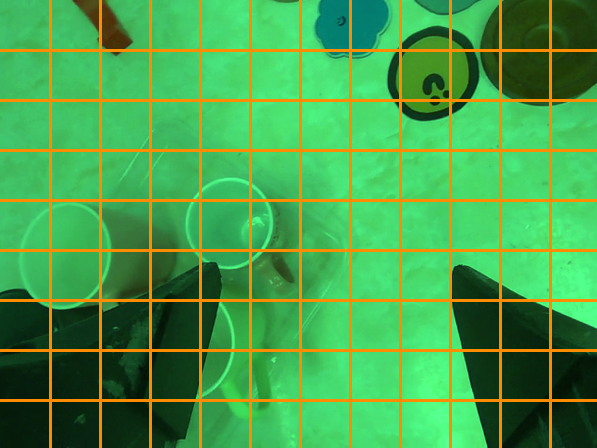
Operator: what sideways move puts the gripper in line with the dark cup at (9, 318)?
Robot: left by 11.1 in
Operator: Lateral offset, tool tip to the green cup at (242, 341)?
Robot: left by 2.6 in
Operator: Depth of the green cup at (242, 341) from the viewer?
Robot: around 11.4 in
